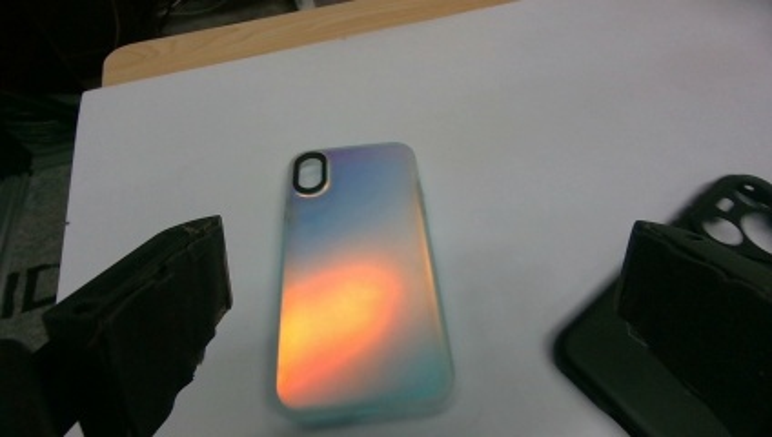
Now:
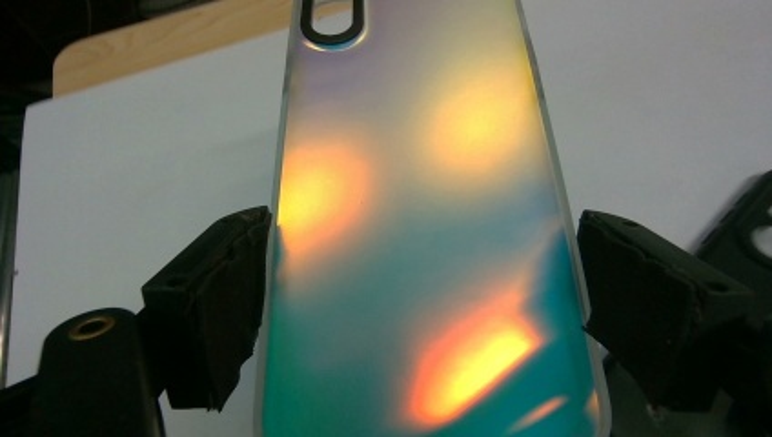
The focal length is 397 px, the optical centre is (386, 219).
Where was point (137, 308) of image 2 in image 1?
hidden
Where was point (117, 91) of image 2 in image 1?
[163, 84]
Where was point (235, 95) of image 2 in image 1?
[267, 93]
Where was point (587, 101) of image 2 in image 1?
[570, 115]
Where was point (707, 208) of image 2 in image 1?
[669, 204]
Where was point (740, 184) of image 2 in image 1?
[696, 188]
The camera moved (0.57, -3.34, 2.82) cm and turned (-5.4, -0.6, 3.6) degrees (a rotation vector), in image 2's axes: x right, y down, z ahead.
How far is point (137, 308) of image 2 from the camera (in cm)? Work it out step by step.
Match in image 1: hidden, so can't triangulate
Depth: about 18.0 cm
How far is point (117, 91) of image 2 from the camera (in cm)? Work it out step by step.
Match in image 1: (163, 84)
Lens distortion: small
Without the rotation = (163, 84) rotated by (5.4, 0.6, -3.6) degrees = (151, 57)
Parallax in x = 151 - 117 = 34 px
Pixels from centre = 151 - 386 = -235 px
Depth = (focal length * move right - pixels from centre * move ahead) / parallax = (397 * 0.57 - (-235) * 2.82) / 34 = (226.29 - (-662.7)) / 34 = 888.99 / 34 = 26.1 cm
